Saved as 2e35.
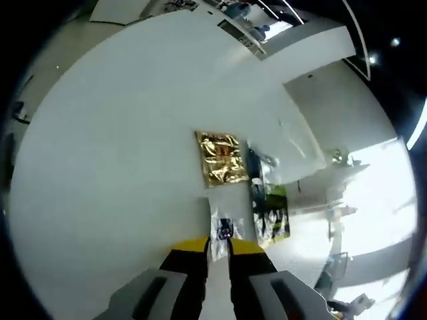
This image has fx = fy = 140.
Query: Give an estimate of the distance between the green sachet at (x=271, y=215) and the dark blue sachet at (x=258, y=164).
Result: 7.6 cm
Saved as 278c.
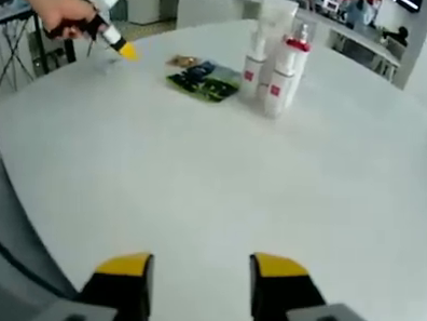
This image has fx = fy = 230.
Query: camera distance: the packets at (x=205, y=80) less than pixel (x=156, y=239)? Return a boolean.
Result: false
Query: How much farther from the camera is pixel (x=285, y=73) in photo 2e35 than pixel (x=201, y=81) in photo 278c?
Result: 145.7 cm
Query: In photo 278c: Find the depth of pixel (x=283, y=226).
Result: 22.4 cm
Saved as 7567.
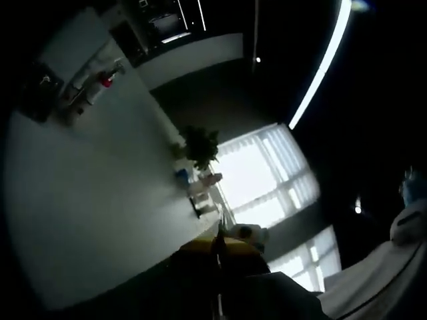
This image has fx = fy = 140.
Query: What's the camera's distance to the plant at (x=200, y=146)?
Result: 106.3 cm
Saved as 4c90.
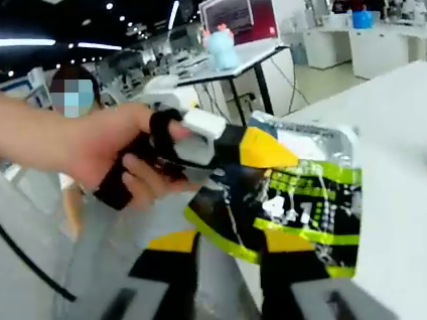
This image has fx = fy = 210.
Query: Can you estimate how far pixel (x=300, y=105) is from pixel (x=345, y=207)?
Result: 241.3 cm
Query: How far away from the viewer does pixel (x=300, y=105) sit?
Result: 225.4 cm
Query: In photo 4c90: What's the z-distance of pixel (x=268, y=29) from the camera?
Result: 54.2 cm
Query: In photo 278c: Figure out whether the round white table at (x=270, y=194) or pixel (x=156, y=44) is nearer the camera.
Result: the round white table at (x=270, y=194)
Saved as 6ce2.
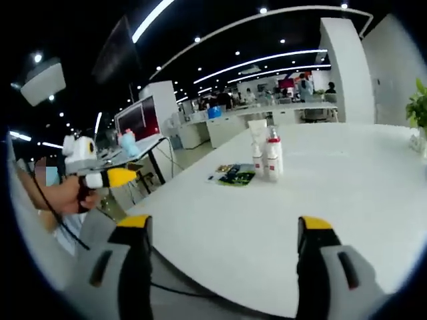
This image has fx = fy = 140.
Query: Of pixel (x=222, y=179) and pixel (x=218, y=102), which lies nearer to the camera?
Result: pixel (x=222, y=179)
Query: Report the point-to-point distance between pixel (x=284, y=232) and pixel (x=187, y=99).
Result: 570.0 cm
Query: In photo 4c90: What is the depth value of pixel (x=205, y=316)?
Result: 20.1 cm
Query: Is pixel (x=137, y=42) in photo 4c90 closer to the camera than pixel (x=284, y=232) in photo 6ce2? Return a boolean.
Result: false
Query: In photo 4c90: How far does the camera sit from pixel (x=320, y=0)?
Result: 353.0 cm
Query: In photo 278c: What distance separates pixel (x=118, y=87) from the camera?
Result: 36.2 cm
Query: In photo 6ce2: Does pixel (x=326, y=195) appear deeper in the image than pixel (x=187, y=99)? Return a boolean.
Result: false
